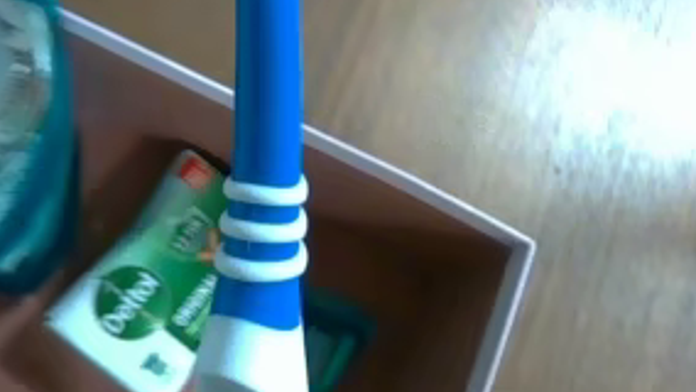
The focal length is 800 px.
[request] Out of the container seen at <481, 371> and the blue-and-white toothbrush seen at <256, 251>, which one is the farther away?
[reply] the container
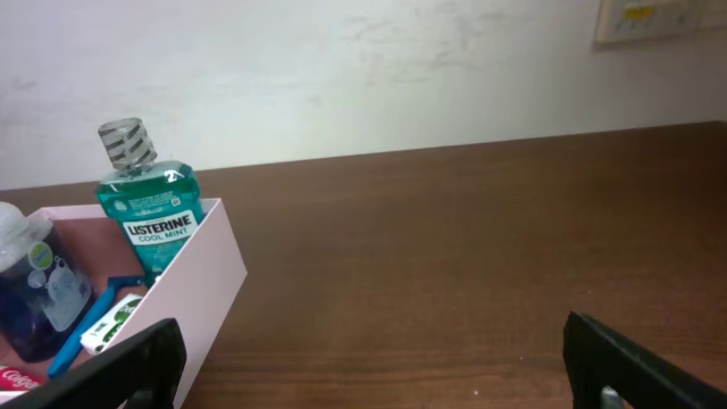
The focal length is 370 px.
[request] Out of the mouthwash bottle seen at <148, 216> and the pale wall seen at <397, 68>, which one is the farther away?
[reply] the pale wall
